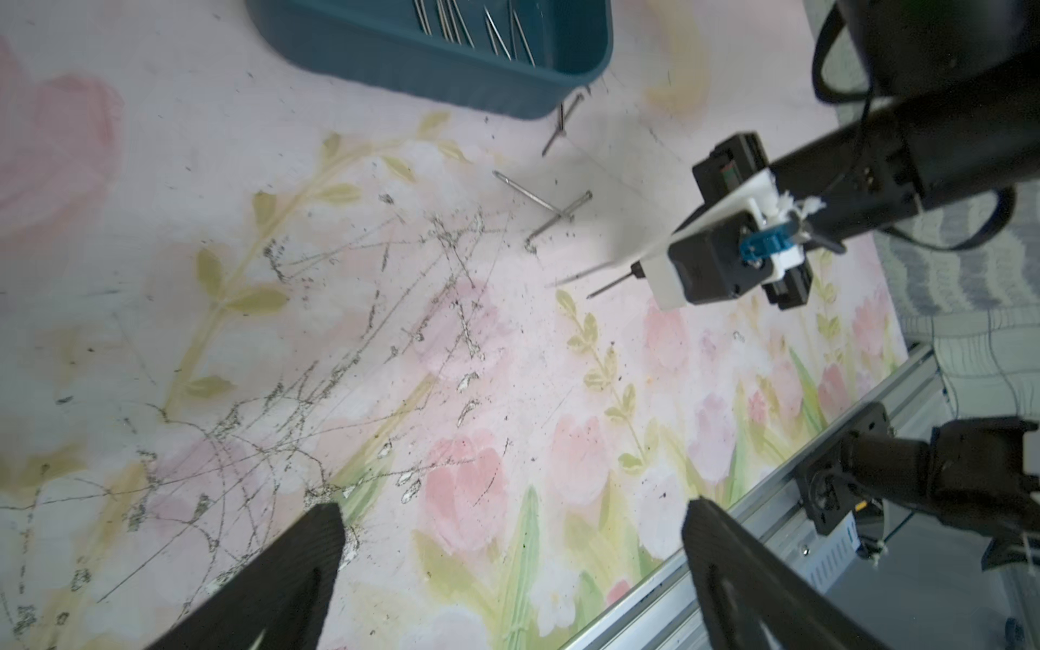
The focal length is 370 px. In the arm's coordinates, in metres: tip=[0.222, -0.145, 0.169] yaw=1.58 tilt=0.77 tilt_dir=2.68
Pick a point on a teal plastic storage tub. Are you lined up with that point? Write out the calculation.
Teal plastic storage tub: pixel (363, 41)
Where the gripper would land if it went straight down: (416, 447)
Error right in the image ≈ -0.048 m
Error up in the image ≈ 0.210 m
Image right, in the arm's axes = (cos(yaw), sin(yaw)) = (cos(1.58), sin(1.58)) = (-0.009, 1.000)
Image up, in the arm's axes = (-sin(yaw), cos(yaw)) = (-1.000, -0.009)
Move = error right * image right + error up * image up = -0.048 * (-0.009, 1.000) + 0.210 * (-1.000, -0.009) = (-0.210, -0.050) m
Target = tip + move = (0.222, -0.145) + (-0.210, -0.050) = (0.012, -0.195) m
Distance to move = sqrt((-0.210)^2 + (-0.050)^2) = 0.216 m
Lined up (within 0.02 m)? 0.216 >= 0.02, so no
